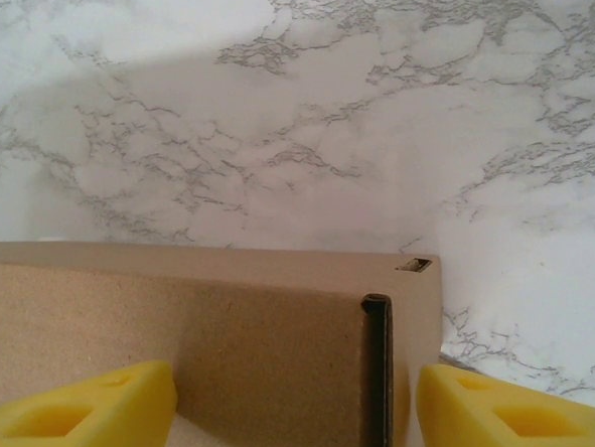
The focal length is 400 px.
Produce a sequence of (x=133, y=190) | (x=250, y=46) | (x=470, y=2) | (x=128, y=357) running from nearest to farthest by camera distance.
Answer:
(x=128, y=357)
(x=470, y=2)
(x=250, y=46)
(x=133, y=190)

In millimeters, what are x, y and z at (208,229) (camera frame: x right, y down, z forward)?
(-64, 4, 285)

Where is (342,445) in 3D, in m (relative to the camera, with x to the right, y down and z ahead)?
(0.009, 0.045, 0.079)

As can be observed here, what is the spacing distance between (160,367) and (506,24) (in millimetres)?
238

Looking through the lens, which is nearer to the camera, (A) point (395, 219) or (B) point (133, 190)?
(A) point (395, 219)

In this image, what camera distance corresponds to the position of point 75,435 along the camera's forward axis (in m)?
0.06

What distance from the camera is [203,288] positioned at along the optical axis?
0.311 feet

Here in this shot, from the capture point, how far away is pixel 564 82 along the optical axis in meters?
0.20

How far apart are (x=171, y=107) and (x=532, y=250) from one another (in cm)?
26.3

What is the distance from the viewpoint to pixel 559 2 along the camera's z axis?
206mm

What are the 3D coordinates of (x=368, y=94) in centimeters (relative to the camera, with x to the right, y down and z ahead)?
(4.4, -7.9, 24.3)

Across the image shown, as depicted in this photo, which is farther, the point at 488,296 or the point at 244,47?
the point at 244,47

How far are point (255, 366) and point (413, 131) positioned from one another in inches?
7.24

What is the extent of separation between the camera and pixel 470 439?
0.218 ft

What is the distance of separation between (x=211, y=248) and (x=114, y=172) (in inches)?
4.74

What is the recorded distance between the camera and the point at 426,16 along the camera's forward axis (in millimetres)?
233

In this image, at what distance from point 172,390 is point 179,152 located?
0.772 feet

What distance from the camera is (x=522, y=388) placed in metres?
0.08

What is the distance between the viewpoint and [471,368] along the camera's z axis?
210mm

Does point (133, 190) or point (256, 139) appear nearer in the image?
point (256, 139)

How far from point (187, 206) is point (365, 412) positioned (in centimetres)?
24.1

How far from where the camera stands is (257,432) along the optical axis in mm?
87

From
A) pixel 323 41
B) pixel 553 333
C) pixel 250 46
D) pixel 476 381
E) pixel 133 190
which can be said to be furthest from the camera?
pixel 133 190
